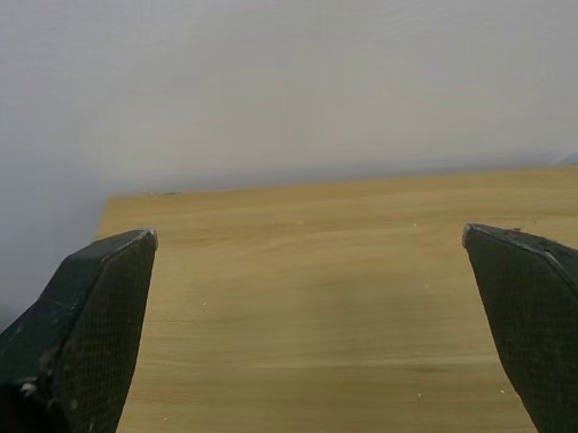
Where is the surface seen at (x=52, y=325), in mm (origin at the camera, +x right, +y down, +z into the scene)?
(-33, 15, 61)

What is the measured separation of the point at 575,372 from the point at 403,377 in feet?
0.40

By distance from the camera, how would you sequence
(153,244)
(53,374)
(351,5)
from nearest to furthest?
1. (53,374)
2. (153,244)
3. (351,5)

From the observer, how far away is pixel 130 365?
0.08 m

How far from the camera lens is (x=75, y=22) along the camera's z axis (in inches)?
9.91

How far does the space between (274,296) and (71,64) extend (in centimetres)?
19.2

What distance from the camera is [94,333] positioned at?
2.64 inches

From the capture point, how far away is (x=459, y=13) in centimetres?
25.5

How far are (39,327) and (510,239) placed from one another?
3.18 inches

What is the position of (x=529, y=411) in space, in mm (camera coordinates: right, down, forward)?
(42, 34, 82)

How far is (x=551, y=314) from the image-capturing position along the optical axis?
0.07 m

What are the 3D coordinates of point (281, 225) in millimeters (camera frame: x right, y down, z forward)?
(-5, 4, 259)

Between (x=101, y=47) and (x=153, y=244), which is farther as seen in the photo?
(x=101, y=47)

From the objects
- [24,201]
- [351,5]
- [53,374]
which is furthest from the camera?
[24,201]

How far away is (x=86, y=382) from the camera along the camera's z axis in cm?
6.4

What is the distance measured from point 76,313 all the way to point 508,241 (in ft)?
0.25

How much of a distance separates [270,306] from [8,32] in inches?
8.69

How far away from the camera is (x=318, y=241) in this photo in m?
0.25

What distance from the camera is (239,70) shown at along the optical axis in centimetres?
27.4

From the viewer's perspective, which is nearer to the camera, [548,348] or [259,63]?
[548,348]

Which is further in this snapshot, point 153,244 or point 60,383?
point 153,244

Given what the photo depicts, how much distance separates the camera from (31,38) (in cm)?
25.9

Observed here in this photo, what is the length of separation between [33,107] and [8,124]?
30 millimetres
